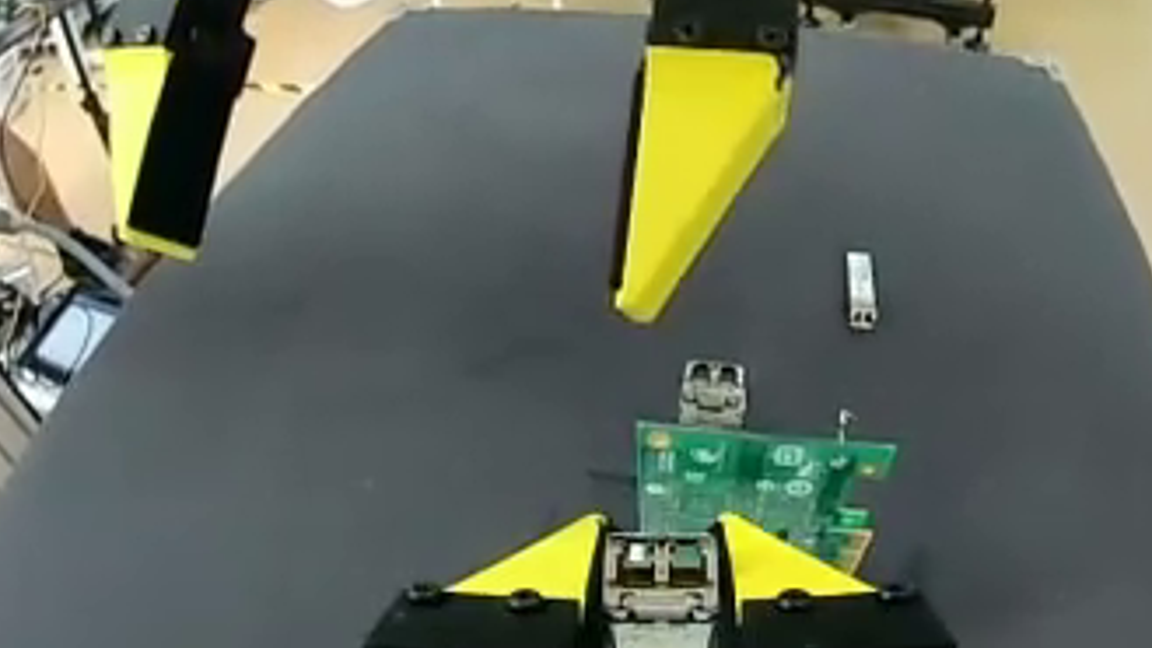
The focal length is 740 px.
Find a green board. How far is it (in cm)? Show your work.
Pixel: (793, 488)
Opposite edges: (639, 482), (855, 506)
Size in pixels = √((855 - 639)² + (506 - 482)²) = 217 px
Physical size ≈ 6.0 cm
Depth = focal length × physical size / size in pixels = 740 × 6.0 / 217 = 20.5 cm
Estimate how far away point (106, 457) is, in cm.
31.0
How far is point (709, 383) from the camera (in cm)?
17.6
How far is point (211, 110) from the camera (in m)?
0.121
